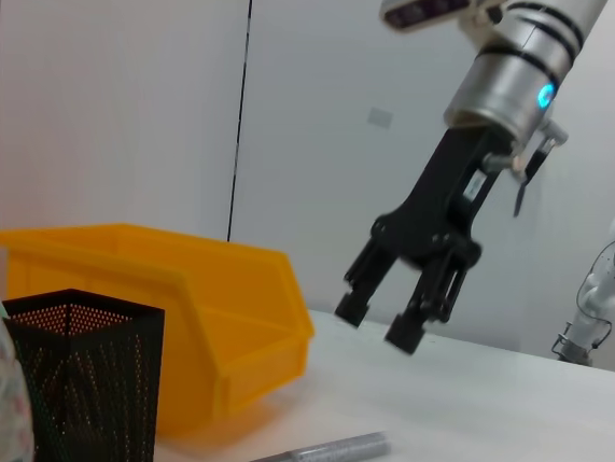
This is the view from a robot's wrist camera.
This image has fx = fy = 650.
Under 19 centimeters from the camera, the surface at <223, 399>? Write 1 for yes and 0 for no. 0
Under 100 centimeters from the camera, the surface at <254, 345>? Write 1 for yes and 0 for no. 1
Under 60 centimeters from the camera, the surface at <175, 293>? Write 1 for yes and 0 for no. 1
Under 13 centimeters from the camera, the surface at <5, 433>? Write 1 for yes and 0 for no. 0
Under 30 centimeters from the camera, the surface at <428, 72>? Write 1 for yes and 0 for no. 0
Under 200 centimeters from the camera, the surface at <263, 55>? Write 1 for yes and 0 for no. 1
